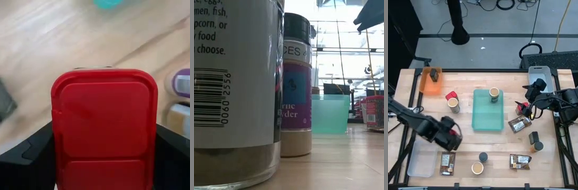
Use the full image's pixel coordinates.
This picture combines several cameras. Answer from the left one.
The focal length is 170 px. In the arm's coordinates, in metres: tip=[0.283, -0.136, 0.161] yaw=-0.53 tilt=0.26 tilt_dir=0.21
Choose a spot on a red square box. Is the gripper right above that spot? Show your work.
Red square box: pixel (104, 131)
Where the gripper would land: (97, 126)
Offset right in the picture: about -0.006 m (measured in the arm's xy plane; from this camera angle, the point appears right of the landing spot)
Offset up in the picture: about 0.009 m (measured in the arm's xy plane; from this camera angle, the point appears below the landing spot)
Picture right, in the arm's axes = (cos(yaw), sin(yaw)) = (cos(-0.53), sin(-0.53)) = (0.863, -0.506)
Picture up, in the arm's axes = (-sin(yaw), cos(yaw)) = (0.506, 0.863)
Move = offset right * picture right + offset up * picture up = -0.006 * (0.863, -0.506) + 0.009 * (0.506, 0.863) = (-0.001, 0.011) m
Target = tip + move = (0.283, -0.136) + (-0.001, 0.011) = (0.282, -0.125) m
Distance to move = sqrt((-0.001)^2 + 0.011^2) = 0.011 m
Lined up (within 0.02 m)? 0.011 < 0.02, so yes
